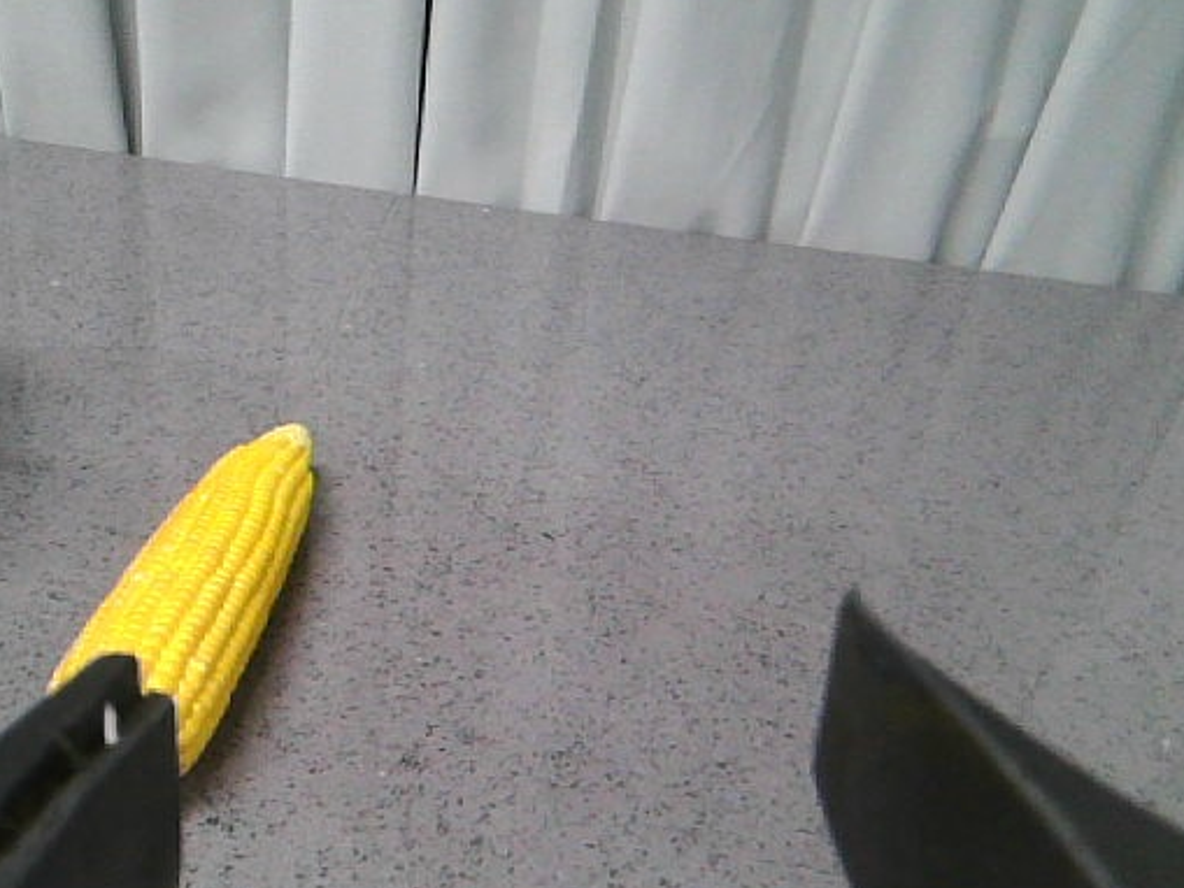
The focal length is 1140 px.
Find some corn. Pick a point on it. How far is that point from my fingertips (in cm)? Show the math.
Where the fingertips would meet: at (498, 726), depth ≈ 11.7 cm
Corn: at (184, 612), depth ≈ 35.9 cm
Ahead = object depth − fingertip depth = 35.9 − 11.7 = 24.2 cm
Right of the fingertips ≈ -9.2 cm
Down from the fingertips ≈ 3.1 cm
Distance = √(ahead² + right² + down²) = √(24.2² + (-9.2)² + 3.1²) = 26.1 cm
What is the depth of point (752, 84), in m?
0.728
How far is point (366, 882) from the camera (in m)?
0.337
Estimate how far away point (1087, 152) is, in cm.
72.7
